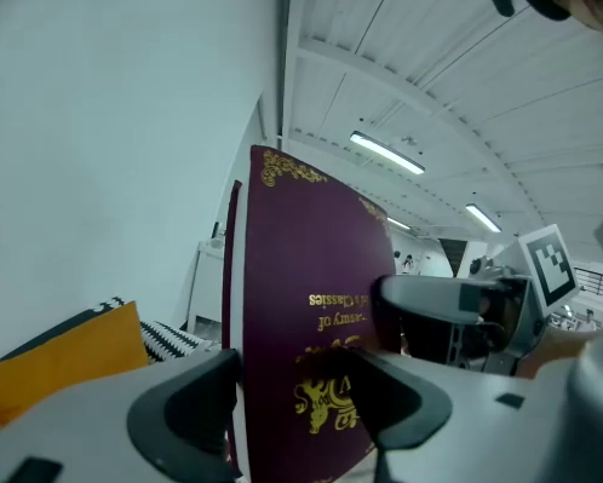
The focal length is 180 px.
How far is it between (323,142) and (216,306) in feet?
10.533

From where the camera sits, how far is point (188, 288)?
125.4 cm

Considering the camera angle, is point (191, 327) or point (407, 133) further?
point (407, 133)

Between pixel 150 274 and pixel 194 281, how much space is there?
1.878 ft

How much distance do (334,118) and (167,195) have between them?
8.390 feet

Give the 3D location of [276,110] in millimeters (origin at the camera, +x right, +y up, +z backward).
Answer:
(-336, 1901, -2367)

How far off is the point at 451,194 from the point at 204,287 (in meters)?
4.369

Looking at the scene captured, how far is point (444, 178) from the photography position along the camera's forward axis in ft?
8.890

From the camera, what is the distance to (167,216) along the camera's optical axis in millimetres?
812

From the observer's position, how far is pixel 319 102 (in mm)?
2194

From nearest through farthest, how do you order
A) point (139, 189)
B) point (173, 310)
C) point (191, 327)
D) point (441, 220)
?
point (139, 189), point (173, 310), point (191, 327), point (441, 220)

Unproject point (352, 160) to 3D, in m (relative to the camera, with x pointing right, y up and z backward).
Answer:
(0.966, 1.535, -3.288)

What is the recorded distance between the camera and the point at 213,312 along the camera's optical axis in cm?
134.1

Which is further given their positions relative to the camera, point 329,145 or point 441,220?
point 441,220

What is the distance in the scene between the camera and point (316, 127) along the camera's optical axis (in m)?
2.832

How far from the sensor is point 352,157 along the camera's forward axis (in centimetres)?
328.3

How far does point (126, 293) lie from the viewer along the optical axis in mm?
584

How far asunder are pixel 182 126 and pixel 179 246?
0.686 meters

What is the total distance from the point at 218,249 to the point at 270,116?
6.967 feet

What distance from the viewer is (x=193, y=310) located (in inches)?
51.51

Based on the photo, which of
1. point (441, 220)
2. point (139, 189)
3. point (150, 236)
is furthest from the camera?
point (441, 220)

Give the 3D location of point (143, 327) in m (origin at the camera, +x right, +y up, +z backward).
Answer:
(-0.618, -0.324, -0.522)

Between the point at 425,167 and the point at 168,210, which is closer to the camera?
the point at 168,210
